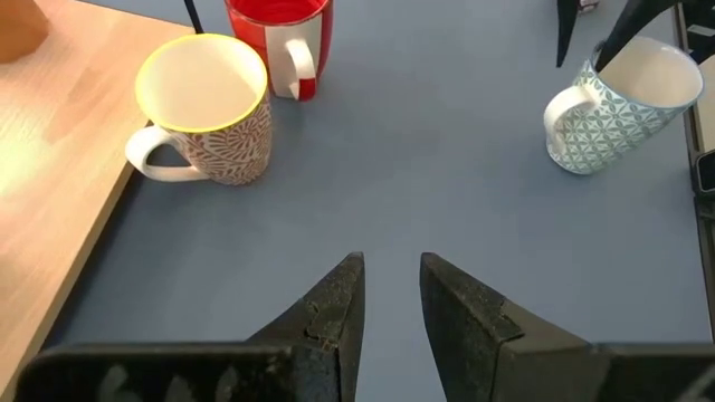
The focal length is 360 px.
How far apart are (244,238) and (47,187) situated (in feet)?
0.501

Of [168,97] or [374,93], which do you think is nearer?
[168,97]

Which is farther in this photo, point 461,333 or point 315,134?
point 315,134

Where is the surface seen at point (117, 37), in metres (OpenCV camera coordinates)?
(-0.223, -0.154, 0.330)

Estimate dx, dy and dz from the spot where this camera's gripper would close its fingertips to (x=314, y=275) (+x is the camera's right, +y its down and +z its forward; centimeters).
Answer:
(-5.0, 4.1, 20.1)

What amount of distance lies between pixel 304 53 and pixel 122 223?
0.698ft

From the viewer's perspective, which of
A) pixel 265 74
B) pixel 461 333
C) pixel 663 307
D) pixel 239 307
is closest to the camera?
pixel 461 333

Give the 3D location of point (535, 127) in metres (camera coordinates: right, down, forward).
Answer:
(0.191, -0.084, 0.394)

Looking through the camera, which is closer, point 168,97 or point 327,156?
point 168,97

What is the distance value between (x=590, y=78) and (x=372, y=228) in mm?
219

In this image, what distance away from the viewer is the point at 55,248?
0.865 feet

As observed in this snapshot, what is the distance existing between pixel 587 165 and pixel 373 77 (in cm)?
23.4

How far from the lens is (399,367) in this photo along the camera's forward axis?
0.955 ft

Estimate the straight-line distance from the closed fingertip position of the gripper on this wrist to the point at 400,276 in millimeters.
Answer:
215

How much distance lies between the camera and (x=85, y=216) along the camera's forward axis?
10.69 inches

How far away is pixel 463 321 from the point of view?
73 millimetres

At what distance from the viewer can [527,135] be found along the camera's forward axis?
0.389 meters

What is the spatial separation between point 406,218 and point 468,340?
26.9 cm

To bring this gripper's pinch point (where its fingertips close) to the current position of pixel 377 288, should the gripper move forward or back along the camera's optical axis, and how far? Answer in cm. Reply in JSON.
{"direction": "forward", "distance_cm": 20.3}

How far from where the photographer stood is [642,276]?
1.119 feet

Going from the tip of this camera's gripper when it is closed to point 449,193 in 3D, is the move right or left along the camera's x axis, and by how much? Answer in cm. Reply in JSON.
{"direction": "right", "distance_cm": 7.7}

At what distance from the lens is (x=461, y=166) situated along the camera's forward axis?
0.366 metres

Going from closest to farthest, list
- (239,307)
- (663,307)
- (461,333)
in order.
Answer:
1. (461,333)
2. (239,307)
3. (663,307)

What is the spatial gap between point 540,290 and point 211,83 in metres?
0.329

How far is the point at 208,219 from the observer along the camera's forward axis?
1.047 ft

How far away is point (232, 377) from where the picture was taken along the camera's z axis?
3.6cm

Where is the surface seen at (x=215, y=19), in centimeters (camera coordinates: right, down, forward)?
(-16.4, -20.9, 40.5)
